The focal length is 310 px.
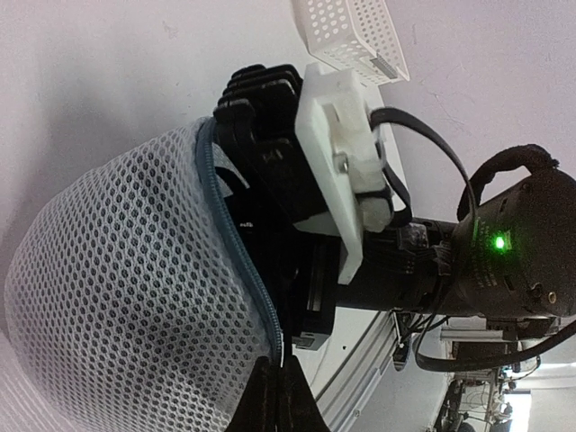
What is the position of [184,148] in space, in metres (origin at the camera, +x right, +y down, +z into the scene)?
(-0.032, -0.021, 0.097)

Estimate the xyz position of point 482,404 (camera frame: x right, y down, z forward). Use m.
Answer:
(1.996, 1.906, 2.156)

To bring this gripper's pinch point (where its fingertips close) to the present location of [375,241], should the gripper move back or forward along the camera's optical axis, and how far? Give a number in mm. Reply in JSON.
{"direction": "forward", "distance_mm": 54}

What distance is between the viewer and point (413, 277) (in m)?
0.14

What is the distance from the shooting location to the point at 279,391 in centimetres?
7.3

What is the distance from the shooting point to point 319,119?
0.08 meters

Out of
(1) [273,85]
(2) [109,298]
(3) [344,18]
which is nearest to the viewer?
(1) [273,85]

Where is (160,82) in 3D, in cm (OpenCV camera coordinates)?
(-10.0, -10.7, 22.8)

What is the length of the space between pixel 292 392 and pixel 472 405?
11.348ft

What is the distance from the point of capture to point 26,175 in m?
0.15

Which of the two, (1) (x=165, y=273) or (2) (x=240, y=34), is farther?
(2) (x=240, y=34)

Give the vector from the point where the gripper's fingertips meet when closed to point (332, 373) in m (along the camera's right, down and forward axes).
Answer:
(0.068, 0.155, 0.261)

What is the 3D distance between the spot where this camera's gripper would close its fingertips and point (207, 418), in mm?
47

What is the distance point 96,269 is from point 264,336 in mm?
66

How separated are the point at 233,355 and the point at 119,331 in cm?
4.6

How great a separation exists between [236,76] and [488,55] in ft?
2.07

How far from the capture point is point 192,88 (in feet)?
0.82

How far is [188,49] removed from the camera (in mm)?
251

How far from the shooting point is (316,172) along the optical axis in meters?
0.08

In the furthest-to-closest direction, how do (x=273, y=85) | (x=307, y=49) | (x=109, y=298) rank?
(x=307, y=49), (x=109, y=298), (x=273, y=85)

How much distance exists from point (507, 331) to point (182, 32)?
0.35 m

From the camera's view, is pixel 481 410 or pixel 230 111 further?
pixel 481 410

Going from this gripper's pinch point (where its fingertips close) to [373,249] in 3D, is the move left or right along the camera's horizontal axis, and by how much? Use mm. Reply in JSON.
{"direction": "right", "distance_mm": 47}

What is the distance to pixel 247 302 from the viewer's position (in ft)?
0.32

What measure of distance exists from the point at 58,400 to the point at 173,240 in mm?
132

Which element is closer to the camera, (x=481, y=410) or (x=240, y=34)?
(x=240, y=34)

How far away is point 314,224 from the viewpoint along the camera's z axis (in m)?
0.11
